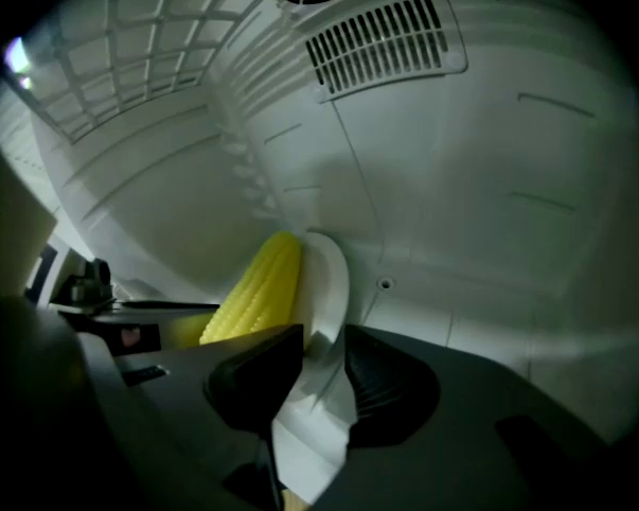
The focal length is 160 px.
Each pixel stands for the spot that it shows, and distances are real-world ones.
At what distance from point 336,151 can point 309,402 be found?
195 millimetres

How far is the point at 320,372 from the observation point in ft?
0.382

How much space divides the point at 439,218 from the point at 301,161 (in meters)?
0.131

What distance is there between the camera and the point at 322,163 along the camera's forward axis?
130 millimetres

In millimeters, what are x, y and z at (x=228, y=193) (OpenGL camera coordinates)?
(-112, 76, -175)

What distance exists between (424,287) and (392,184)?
3.66 inches

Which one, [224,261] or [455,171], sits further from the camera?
[224,261]

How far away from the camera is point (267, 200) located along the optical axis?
0.691ft

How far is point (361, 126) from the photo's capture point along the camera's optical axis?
0.299 ft

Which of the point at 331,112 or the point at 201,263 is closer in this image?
the point at 331,112

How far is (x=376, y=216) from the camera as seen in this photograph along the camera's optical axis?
0.136 metres

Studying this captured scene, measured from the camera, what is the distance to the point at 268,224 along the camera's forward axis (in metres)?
0.227

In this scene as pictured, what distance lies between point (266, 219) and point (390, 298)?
190 mm

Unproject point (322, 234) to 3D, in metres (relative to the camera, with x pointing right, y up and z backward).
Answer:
(0.004, 0.025, -0.195)

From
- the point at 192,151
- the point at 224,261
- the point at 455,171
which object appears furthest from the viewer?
the point at 224,261

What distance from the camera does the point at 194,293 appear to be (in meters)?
0.166

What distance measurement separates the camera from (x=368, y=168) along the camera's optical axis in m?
0.111
